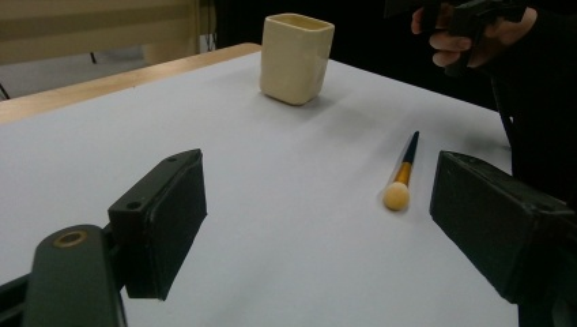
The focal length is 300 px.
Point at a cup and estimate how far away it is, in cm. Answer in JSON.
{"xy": [297, 36], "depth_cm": 38.5}
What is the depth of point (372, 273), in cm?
23.3
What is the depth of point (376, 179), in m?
0.331
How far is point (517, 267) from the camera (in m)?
0.071
